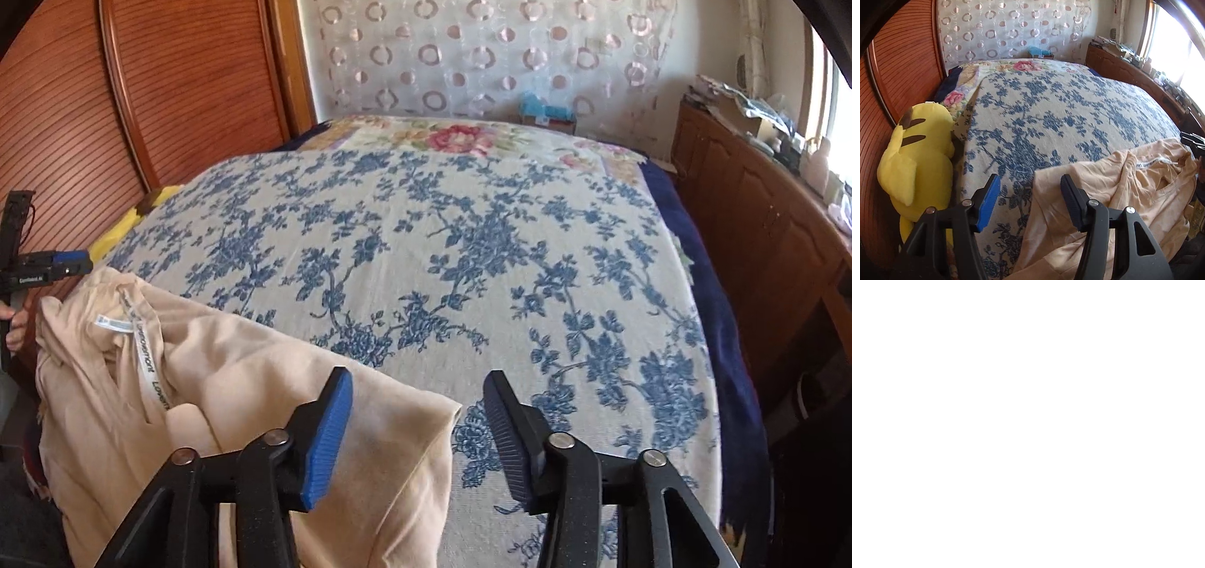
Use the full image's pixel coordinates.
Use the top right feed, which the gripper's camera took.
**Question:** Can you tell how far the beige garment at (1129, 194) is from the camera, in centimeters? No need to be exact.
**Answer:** 10

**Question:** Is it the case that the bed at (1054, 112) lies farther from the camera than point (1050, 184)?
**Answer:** yep

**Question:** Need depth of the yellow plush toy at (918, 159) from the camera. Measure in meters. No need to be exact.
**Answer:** 0.23

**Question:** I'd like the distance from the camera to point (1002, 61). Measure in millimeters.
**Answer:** 1095

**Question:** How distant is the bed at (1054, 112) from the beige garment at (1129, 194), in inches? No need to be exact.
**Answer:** 7

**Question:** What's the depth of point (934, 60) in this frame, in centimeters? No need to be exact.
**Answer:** 65

